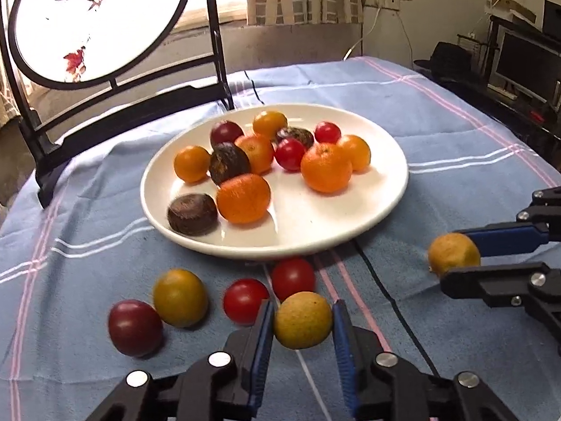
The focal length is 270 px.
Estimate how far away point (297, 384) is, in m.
0.15
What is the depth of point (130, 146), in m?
0.35
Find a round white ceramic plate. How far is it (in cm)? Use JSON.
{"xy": [304, 220], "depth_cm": 22.3}
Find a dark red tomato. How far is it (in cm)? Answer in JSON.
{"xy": [243, 298], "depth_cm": 16.0}
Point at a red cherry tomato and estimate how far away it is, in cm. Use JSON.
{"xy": [289, 153], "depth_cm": 25.5}
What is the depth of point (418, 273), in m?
0.19
